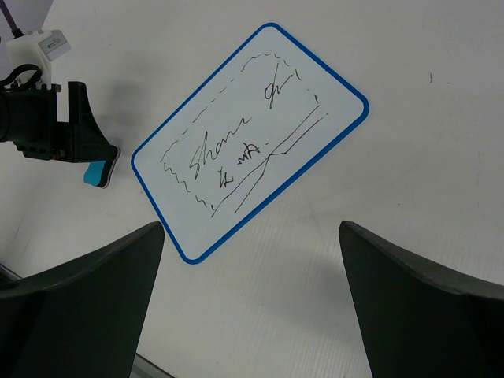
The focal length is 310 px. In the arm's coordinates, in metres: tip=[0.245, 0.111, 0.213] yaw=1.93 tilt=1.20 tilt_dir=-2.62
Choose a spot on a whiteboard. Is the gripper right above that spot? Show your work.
Whiteboard: at (252, 134)
Where the gripper would land: (325, 257)
Offset right in the picture ≈ -0.082 m
Offset up in the picture ≈ 0.159 m
Picture right, in the arm's axes = (cos(yaw), sin(yaw)) = (cos(1.93), sin(1.93)) = (-0.352, 0.936)
Picture up, in the arm's axes = (-sin(yaw), cos(yaw)) = (-0.936, -0.352)
Move = offset right × picture right + offset up × picture up = -0.082 × (-0.352, 0.936) + 0.159 × (-0.936, -0.352) = (-0.120, -0.133) m
New position = tip + move = (0.245, 0.111) + (-0.120, -0.133) = (0.125, -0.022) m
Length of the move = √((-0.120)² + (-0.133)²) = 0.179 m
Lined up (within 0.02 m)? 0.179 ≥ 0.02, so no
